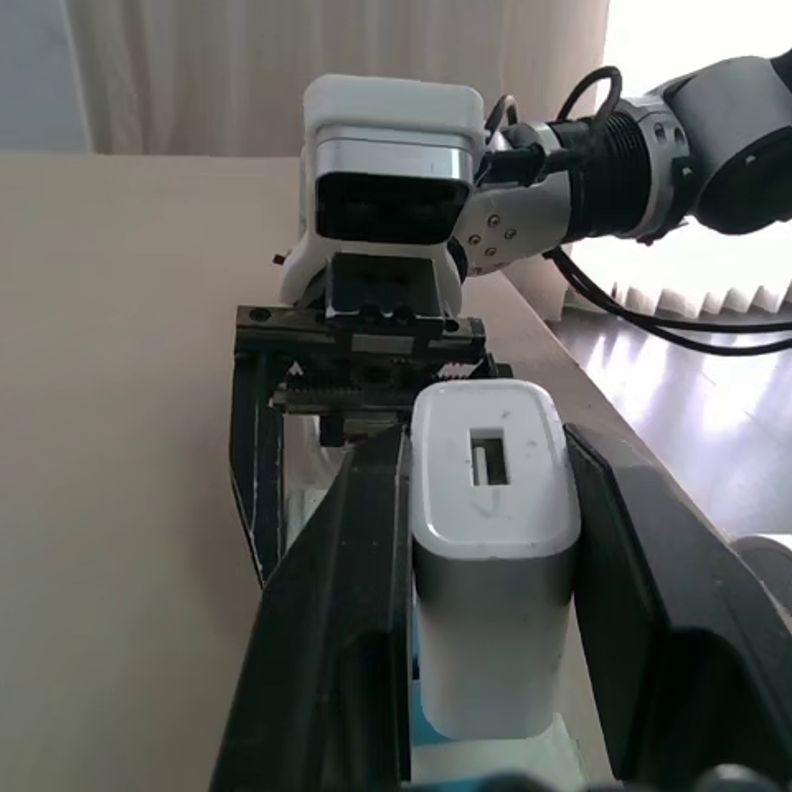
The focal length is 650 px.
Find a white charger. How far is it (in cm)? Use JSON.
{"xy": [490, 546], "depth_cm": 8.0}
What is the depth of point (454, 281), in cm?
22.5
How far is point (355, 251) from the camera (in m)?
0.208
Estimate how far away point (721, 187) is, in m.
0.296
